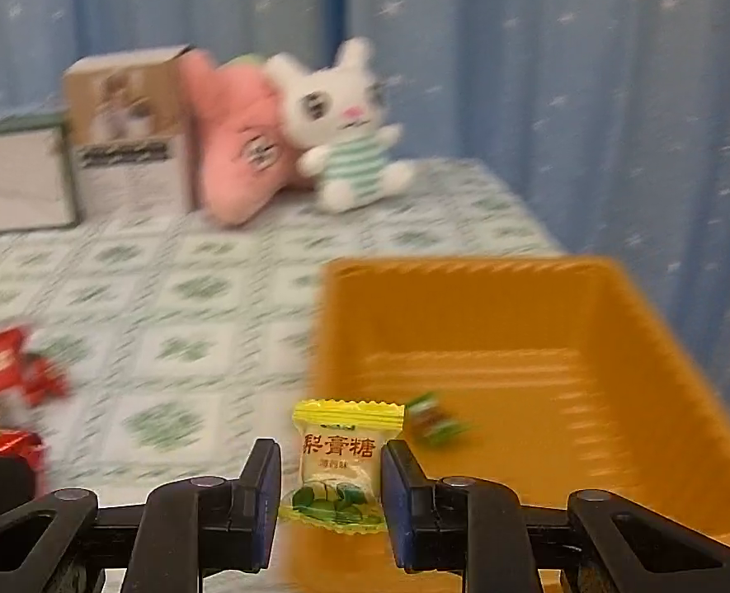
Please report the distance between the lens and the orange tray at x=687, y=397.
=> 0.294 m
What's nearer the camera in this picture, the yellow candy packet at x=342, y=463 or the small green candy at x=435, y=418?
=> the yellow candy packet
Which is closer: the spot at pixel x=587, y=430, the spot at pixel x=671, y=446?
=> the spot at pixel x=671, y=446
